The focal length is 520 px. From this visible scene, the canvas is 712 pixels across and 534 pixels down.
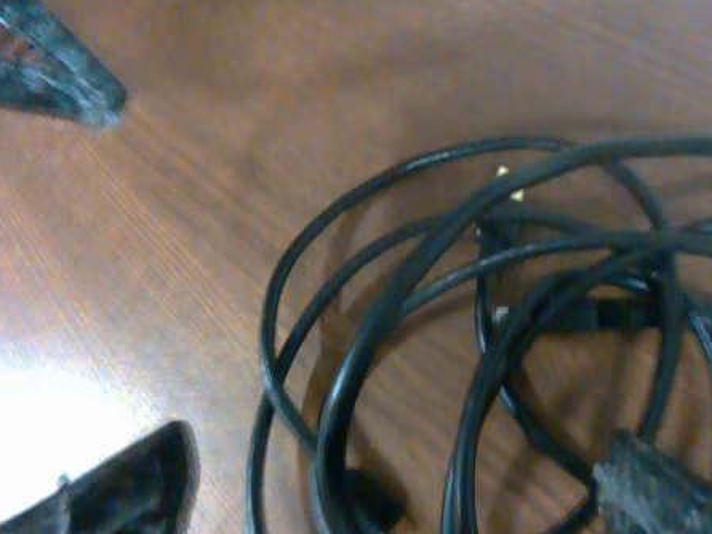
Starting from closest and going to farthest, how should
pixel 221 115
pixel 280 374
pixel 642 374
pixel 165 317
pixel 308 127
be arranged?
pixel 642 374 < pixel 280 374 < pixel 165 317 < pixel 308 127 < pixel 221 115

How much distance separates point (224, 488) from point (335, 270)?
0.088 meters

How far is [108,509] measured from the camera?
2.77 inches

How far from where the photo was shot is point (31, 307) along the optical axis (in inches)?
9.65

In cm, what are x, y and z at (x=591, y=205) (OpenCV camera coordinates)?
(9.0, -2.4, 19.2)

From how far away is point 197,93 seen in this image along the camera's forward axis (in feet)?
0.941

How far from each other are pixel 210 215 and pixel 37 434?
0.362ft

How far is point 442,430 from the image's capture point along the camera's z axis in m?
0.169

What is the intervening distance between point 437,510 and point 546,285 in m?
0.078

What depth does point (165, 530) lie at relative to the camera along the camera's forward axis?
86 mm

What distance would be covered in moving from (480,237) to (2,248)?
0.762 feet

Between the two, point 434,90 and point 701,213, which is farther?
point 434,90

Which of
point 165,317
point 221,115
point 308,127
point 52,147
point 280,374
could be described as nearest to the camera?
point 280,374

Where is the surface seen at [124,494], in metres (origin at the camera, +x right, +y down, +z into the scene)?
(-0.032, 0.031, 0.074)

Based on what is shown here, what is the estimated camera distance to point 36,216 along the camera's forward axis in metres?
0.273

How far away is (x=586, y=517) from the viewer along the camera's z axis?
0.145 metres

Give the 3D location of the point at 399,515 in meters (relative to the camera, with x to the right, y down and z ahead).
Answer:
(0.014, 0.078, 0.161)

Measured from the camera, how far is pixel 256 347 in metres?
0.203

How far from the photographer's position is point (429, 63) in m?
0.251

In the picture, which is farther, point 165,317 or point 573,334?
point 165,317

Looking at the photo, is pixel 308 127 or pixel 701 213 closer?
pixel 701 213

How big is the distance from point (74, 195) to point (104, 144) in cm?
3.3

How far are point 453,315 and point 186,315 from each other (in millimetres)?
110
